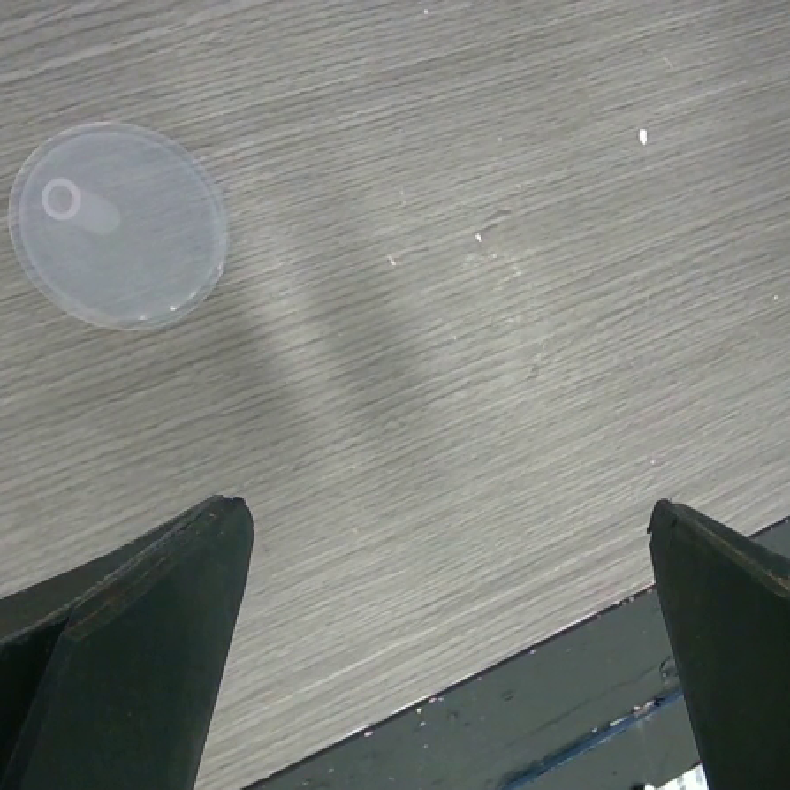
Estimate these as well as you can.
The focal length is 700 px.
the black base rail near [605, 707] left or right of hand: right
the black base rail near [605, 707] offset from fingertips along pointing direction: 2.5 cm
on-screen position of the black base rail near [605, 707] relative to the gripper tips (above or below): below
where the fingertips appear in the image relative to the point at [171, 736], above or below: above
